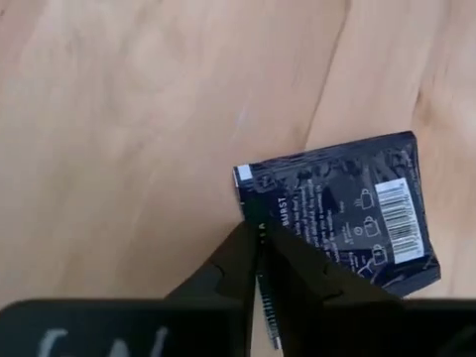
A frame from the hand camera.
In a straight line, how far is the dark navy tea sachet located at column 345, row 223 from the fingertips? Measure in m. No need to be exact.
0.03

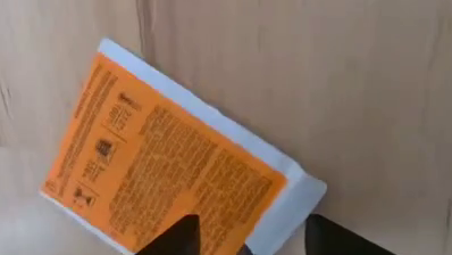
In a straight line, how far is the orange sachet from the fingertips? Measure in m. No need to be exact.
0.03

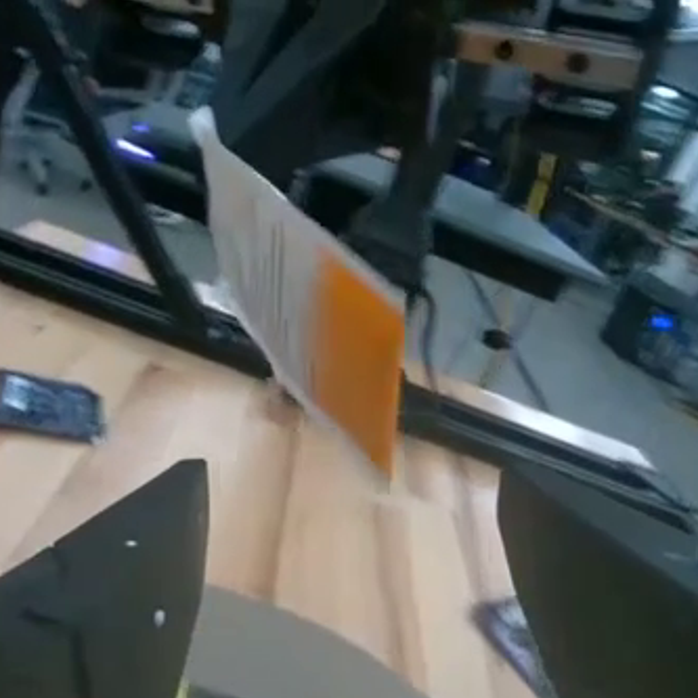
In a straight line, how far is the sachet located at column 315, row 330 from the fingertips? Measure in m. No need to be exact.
0.04

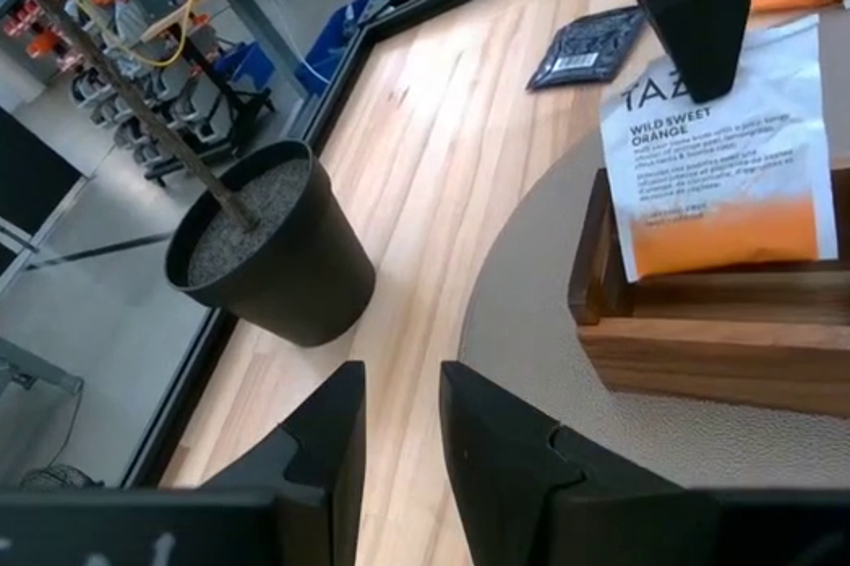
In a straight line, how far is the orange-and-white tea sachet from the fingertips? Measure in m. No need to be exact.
0.15

